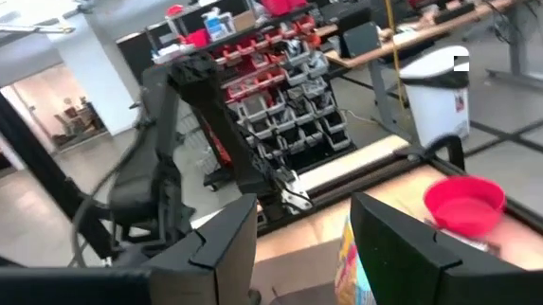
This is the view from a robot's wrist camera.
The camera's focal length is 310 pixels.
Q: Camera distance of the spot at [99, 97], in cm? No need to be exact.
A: 481 cm.
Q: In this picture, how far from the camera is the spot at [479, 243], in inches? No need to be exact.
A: 18 in.
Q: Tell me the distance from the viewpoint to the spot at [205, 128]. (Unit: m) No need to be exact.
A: 2.71 m.
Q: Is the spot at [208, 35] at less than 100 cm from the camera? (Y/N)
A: N.
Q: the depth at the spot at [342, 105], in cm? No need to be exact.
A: 362 cm.
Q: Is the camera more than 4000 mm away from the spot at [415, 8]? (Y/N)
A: N.
